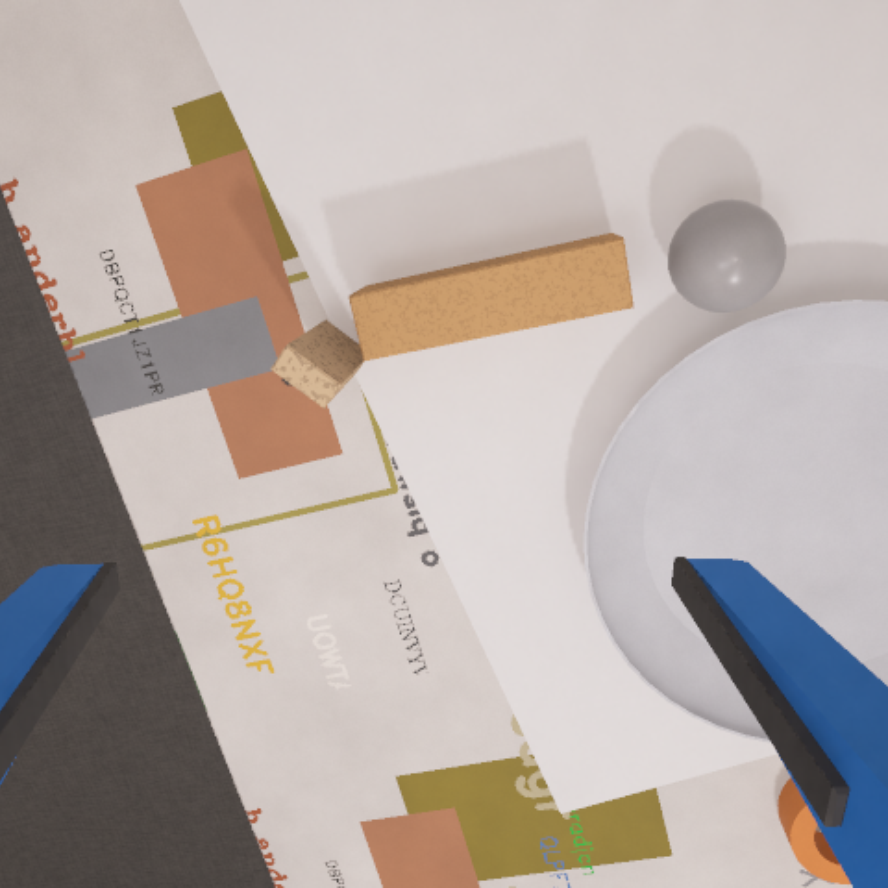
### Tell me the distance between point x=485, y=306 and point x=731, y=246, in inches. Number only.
3.3

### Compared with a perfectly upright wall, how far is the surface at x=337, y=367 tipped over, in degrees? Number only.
0

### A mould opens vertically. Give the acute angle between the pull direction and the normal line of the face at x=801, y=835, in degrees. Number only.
1

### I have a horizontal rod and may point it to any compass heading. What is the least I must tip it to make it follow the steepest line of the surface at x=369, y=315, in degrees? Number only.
0

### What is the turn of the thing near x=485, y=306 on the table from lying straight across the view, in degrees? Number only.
12

